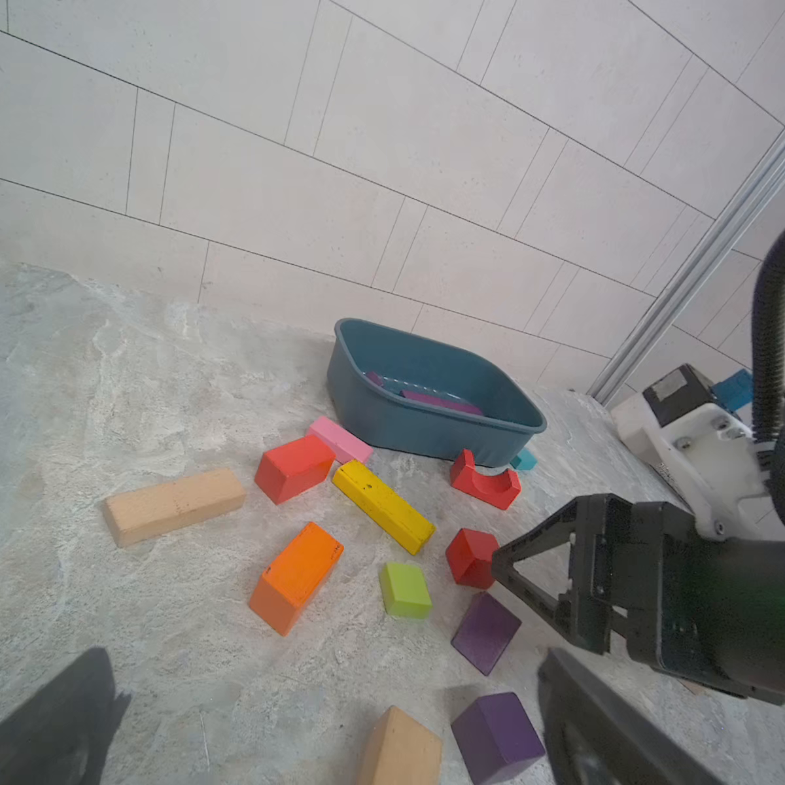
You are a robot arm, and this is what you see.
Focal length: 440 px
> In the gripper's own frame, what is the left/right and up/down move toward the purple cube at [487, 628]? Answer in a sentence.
The in-plane displacement from the gripper axis to the purple cube at [487, 628] amounts to 113 millimetres right and 191 millimetres down.
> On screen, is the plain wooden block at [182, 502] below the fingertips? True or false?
False.
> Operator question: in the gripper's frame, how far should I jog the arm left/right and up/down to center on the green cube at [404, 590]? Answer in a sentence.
To center the green cube at [404, 590] on the tool axis, the gripper moves 52 millimetres right and 163 millimetres down.
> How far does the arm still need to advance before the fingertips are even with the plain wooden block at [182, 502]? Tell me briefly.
179 millimetres forward.
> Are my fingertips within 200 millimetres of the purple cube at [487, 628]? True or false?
false
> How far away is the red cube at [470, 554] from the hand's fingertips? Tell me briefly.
About 286 millimetres straight-line.
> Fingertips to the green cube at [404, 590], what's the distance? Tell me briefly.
235 millimetres.
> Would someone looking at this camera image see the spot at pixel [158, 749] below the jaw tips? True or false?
True.
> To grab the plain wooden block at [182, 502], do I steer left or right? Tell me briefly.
Going by the photo, left.
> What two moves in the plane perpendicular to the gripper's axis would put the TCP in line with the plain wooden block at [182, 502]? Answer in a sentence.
Move the gripper 102 millimetres left and 103 millimetres down.
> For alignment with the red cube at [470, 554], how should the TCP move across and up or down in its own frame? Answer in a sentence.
Aligning the claw with the red cube at [470, 554] in the gripper's own frame takes 111 millimetres right and 170 millimetres down.
